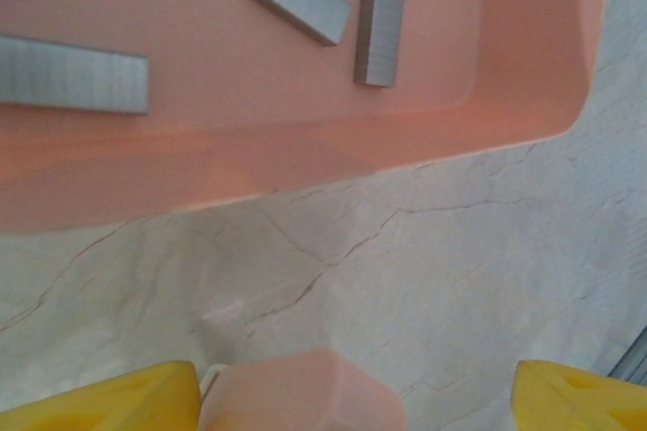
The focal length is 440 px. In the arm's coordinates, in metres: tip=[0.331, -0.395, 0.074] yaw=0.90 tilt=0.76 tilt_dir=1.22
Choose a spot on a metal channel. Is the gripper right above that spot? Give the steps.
Metal channel: pixel (50, 75)
Spot straight below the gripper: (355, 383)
Offset right in the picture ≈ -0.039 m
Offset up in the picture ≈ 0.064 m
Picture right, in the arm's axes = (cos(yaw), sin(yaw)) = (cos(0.90), sin(0.90)) = (0.622, 0.783)
Picture up, in the arm's axes = (-sin(yaw), cos(yaw)) = (-0.783, 0.622)
Move = offset right × picture right + offset up × picture up = -0.039 × (0.622, 0.783) + 0.064 × (-0.783, 0.622) = (-0.074, 0.009) m
New position = tip + move = (0.331, -0.395) + (-0.074, 0.009) = (0.257, -0.386) m
Length of the move = √((-0.074)² + 0.009²) = 0.075 m
Lined up (within 0.02 m)? 0.075 ≥ 0.02, so no
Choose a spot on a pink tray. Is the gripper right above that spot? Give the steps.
Pink tray: pixel (260, 110)
Spot straight below the gripper: (355, 383)
Offset right in the picture ≈ 0.009 m, after correcting for the viewing angle (in raw pixels, the point is left of the landing spot)
Offset up in the picture ≈ 0.057 m
Picture right, in the arm's axes = (cos(yaw), sin(yaw)) = (cos(0.90), sin(0.90)) = (0.622, 0.783)
Picture up, in the arm's axes = (-sin(yaw), cos(yaw)) = (-0.783, 0.622)
Move = offset right × picture right + offset up × picture up = 0.009 × (0.622, 0.783) + 0.057 × (-0.783, 0.622) = (-0.039, 0.043) m
New position = tip + move = (0.331, -0.395) + (-0.039, 0.043) = (0.292, -0.352) m
Length of the move = √((-0.039)² + 0.043²) = 0.058 m
Lined up (within 0.02 m)? 0.058 ≥ 0.02, so no
